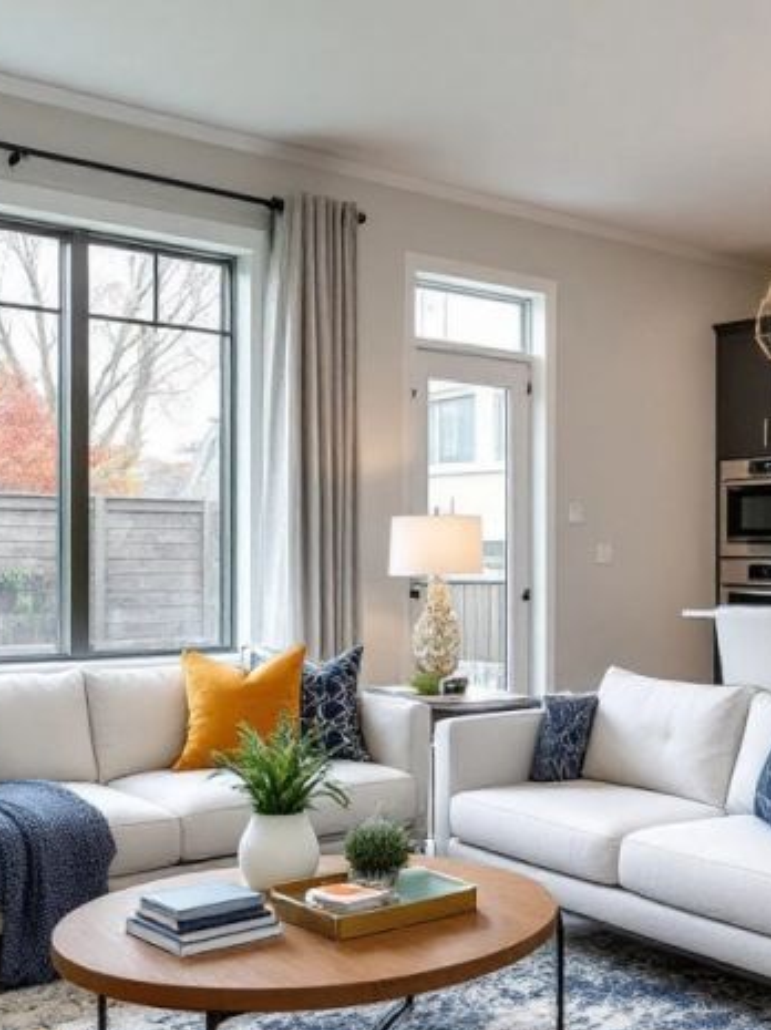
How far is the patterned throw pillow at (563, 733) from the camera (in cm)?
405.5
